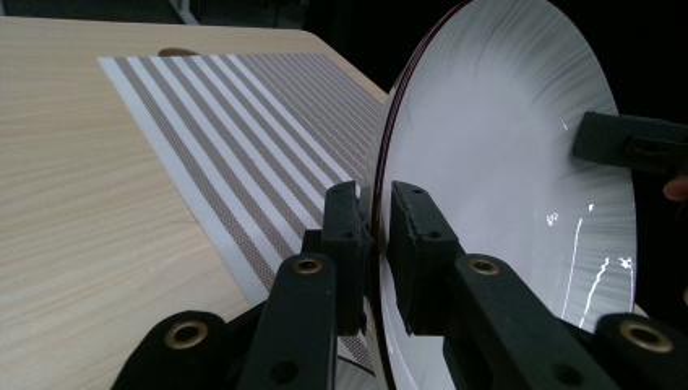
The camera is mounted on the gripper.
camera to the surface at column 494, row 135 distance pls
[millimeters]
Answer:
The depth is 171 millimeters.
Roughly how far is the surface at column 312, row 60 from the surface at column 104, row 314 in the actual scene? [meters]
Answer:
That's roughly 0.417 meters.
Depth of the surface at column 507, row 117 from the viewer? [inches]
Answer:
The surface at column 507, row 117 sits about 6.8 inches away.
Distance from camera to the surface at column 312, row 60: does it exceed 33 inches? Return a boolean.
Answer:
false
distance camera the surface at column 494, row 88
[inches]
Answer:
Close to 6.4 inches.
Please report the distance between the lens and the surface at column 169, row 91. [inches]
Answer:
Its depth is about 13.6 inches.
